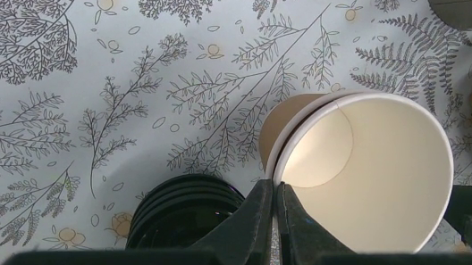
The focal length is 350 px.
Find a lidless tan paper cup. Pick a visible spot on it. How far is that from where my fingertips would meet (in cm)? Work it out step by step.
Where the fingertips would meet: at (274, 190), depth: about 14.9 cm
Lidless tan paper cup: at (363, 157), depth: about 20.6 cm
Ahead = object depth - fingertip depth = 20.6 - 14.9 = 5.7 cm
Right of the fingertips: about 5.1 cm
Down from the fingertips: about -1.2 cm
Total distance = sqrt(ahead^2 + right^2 + down^2) = sqrt(5.7^2 + 5.1^2 + (-1.2)^2) = 7.7 cm
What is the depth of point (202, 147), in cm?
26.2
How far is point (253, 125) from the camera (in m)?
0.27
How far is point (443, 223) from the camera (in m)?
0.36
